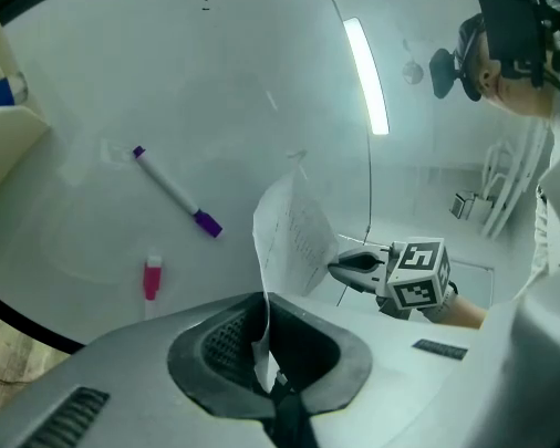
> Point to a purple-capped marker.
<175, 193>
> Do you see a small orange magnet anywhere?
Nope.
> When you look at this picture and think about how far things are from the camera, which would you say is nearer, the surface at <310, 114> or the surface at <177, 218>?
The surface at <177, 218>.
